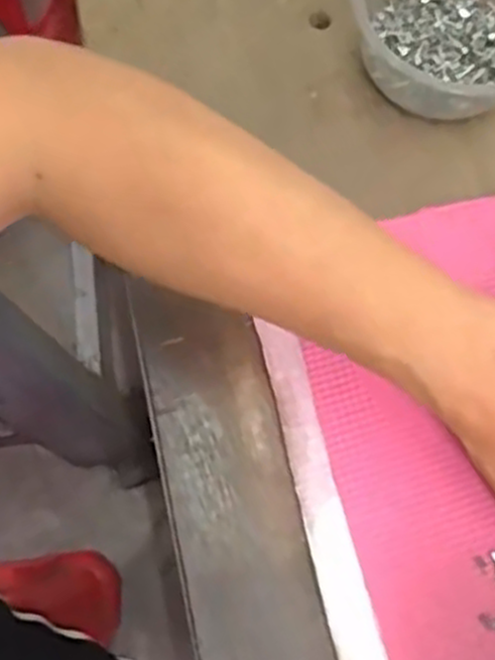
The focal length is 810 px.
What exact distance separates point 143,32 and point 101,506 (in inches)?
28.95

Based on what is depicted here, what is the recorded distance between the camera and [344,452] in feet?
1.270

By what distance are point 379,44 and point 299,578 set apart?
0.917 feet

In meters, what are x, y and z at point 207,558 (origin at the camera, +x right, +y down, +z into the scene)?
(-0.019, 0.104, 0.381)

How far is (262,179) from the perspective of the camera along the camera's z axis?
0.962ft

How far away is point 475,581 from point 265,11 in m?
0.326

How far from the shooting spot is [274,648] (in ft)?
1.222

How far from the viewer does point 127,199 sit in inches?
11.11

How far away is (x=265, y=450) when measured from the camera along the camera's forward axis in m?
0.393

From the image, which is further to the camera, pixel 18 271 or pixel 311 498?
pixel 18 271

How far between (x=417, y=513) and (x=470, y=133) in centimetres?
21.1

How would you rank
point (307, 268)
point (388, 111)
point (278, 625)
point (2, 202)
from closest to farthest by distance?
1. point (2, 202)
2. point (307, 268)
3. point (278, 625)
4. point (388, 111)

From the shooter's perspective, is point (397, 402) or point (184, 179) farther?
point (397, 402)

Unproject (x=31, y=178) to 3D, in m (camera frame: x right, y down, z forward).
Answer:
(-0.074, -0.052, 0.272)

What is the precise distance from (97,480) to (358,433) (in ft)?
2.397

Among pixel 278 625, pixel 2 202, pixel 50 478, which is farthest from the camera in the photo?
pixel 50 478

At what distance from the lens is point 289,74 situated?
0.451 metres

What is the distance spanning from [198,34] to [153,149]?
206 mm

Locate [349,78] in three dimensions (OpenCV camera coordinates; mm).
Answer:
(59, -146, 455)

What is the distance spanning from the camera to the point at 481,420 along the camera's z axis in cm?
32.5

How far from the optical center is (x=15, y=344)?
74.4cm

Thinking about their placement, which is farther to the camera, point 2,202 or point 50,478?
point 50,478

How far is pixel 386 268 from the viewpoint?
309 millimetres
